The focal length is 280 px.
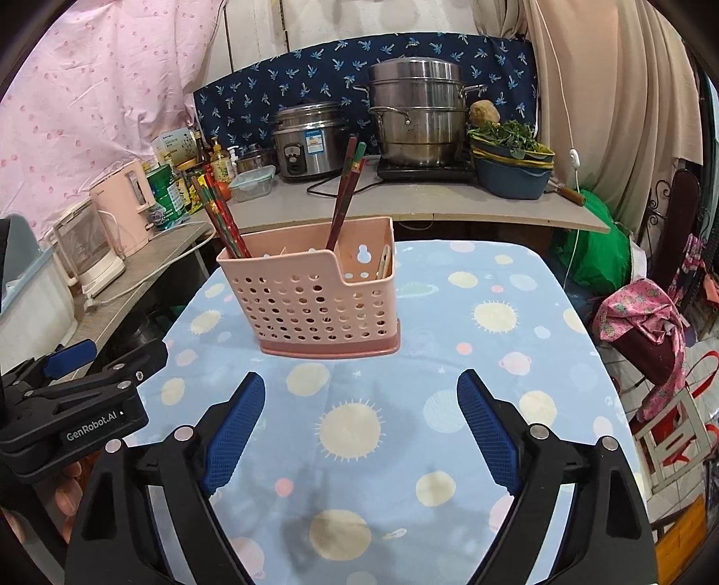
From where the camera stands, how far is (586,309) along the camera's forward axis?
751 millimetres

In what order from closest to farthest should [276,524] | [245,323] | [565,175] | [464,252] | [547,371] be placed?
[276,524] → [547,371] → [245,323] → [464,252] → [565,175]

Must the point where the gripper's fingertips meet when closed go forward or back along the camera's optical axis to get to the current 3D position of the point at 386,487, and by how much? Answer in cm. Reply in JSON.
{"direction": "forward", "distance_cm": 7.7}

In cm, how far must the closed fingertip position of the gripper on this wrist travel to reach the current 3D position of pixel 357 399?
16.6

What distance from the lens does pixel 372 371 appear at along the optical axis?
307 millimetres

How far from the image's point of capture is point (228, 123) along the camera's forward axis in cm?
95.1

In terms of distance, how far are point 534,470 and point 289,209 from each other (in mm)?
706

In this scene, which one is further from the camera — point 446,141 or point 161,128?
point 161,128

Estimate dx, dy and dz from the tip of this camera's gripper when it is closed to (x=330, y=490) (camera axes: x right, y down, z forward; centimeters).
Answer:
(-2.9, 13.3, 8.0)

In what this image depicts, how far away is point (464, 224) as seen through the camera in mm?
601

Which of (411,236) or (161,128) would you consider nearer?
(411,236)

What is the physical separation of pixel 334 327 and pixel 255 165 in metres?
0.92

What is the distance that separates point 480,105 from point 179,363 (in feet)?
3.23

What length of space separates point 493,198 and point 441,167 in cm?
16.9

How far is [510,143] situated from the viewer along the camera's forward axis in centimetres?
48.1

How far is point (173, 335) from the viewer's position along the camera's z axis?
402 millimetres

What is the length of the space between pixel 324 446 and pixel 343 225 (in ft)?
0.74

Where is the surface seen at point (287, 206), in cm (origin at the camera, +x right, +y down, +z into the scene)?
(-19.0, -24.7, 67.4)

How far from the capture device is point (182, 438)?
0.06 m

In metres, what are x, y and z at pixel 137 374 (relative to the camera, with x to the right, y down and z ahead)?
(-0.113, 0.037, 0.104)

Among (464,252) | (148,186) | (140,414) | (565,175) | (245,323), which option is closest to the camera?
(140,414)

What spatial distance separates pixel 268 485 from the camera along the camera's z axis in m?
0.21

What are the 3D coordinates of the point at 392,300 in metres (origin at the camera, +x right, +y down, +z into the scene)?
(0.032, -0.002, 0.285)

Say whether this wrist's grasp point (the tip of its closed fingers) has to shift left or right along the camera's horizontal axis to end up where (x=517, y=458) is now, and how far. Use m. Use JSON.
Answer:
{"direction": "right", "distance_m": 0.041}

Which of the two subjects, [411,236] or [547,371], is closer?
[547,371]

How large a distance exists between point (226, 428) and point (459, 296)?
0.36m

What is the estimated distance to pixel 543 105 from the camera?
0.64 m
